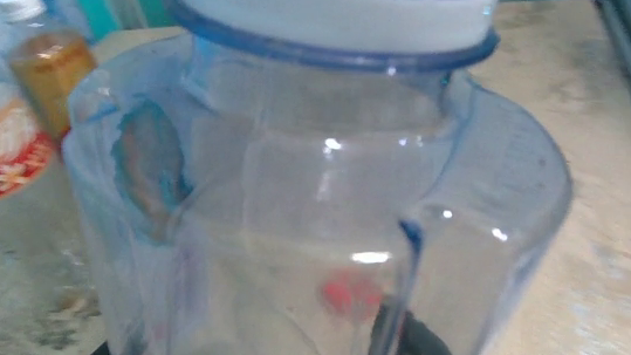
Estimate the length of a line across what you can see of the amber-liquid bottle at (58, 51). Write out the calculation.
Real span: about 6.3 cm
Opposite edges: (17, 76), (84, 37)
Apparent span = sqrt((84 - 17)^2 + (76 - 37)^2) = 78 px
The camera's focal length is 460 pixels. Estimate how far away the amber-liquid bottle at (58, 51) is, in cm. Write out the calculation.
Distance = focal length * real span / apparent span = 460 * 6.3 / 78 = 37.2 cm
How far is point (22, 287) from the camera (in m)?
0.368
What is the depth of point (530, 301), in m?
0.267
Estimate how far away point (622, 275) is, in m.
0.267
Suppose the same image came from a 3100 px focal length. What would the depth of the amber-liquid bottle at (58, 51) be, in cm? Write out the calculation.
Distance = focal length * real span / apparent span = 3100 * 6.3 / 78 = 250.4 cm
